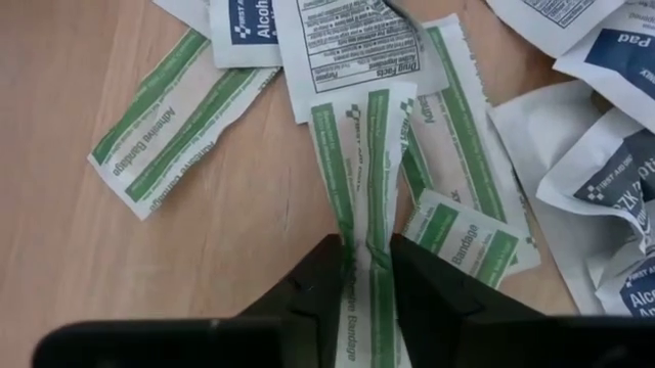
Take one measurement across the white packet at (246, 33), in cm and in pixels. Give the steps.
Real span: about 2.0 cm
Opposite edges: (211, 33), (276, 33)
Span in pixels = 276 - 211 = 65 px
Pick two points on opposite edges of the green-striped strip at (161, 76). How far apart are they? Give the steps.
Real span: about 5.3 cm
Opposite edges: (93, 156), (199, 33)
Span in pixels = sqrt((199 - 93)^2 + (156 - 33)^2) = 162 px
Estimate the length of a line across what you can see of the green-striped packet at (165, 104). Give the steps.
Real span: about 3.2 cm
Opposite edges: (141, 82), (212, 147)
Span in pixels = sqrt((212 - 141)^2 + (147 - 82)^2) = 96 px
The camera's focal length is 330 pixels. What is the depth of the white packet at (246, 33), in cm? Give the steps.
Distance from the camera = focal length * real span / span in pixels = 330 * 2.0 / 65 = 10.2 cm
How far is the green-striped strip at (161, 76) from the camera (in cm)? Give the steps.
Distance from the camera = focal length * real span / span in pixels = 330 * 5.3 / 162 = 10.8 cm
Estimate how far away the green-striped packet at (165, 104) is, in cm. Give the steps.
Distance from the camera = focal length * real span / span in pixels = 330 * 3.2 / 96 = 11.0 cm
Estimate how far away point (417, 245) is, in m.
0.095
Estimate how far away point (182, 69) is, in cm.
10.6
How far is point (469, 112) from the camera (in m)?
0.103
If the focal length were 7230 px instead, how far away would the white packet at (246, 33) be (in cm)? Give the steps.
Distance from the camera = focal length * real span / span in pixels = 7230 * 2.0 / 65 = 222.5 cm
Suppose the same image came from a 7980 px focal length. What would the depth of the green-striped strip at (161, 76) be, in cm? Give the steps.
Distance from the camera = focal length * real span / span in pixels = 7980 * 5.3 / 162 = 261.1 cm
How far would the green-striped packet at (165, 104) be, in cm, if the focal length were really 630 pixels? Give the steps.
Distance from the camera = focal length * real span / span in pixels = 630 * 3.2 / 96 = 21.0 cm
